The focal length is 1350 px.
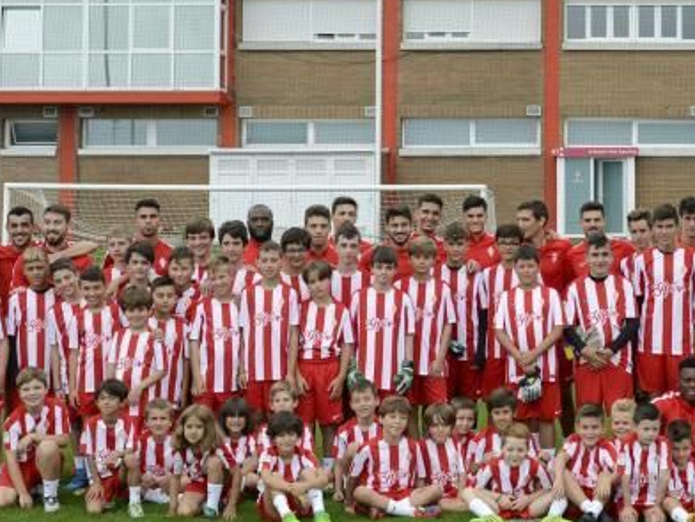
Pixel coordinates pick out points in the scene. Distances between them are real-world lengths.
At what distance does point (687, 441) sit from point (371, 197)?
58.1 ft

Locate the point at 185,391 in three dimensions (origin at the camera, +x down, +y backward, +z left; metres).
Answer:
(0.80, -8.59, 0.99)

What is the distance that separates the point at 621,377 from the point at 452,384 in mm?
1205

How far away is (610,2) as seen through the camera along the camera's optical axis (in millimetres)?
27681

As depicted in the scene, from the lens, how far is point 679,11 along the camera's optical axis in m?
27.5

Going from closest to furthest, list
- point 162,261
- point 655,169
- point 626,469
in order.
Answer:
point 626,469 < point 162,261 < point 655,169

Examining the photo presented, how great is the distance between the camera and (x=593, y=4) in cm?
2773

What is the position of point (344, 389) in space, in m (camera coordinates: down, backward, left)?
(0.79, -8.48, 0.01)

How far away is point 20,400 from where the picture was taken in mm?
8688

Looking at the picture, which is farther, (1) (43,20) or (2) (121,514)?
(1) (43,20)

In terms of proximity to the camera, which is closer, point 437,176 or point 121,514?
point 121,514

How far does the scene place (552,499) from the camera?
7.33 meters

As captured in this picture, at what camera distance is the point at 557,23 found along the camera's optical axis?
27668 millimetres

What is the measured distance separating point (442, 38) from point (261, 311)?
2042 cm

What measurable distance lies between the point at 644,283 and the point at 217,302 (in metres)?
2.68

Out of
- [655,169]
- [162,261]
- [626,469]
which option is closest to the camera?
[626,469]

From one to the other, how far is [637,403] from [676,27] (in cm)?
2119

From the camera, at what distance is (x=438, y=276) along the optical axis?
8759 millimetres

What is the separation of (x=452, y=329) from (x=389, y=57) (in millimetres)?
19785

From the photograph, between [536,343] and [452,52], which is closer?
[536,343]

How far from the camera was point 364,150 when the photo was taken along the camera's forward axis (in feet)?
86.5

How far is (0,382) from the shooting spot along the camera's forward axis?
870cm

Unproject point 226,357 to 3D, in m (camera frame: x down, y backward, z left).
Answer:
(0.59, -8.49, 0.73)
